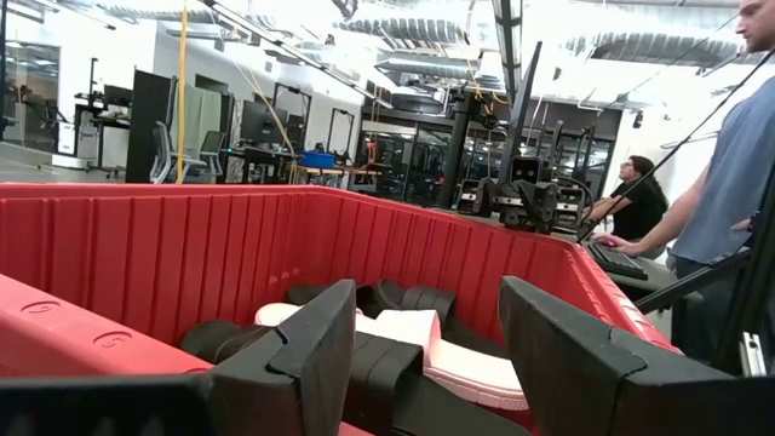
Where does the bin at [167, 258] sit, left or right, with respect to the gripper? left
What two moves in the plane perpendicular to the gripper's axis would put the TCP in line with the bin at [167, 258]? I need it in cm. left by 24.3; down by 11.9
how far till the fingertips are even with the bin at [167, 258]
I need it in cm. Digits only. 27.1
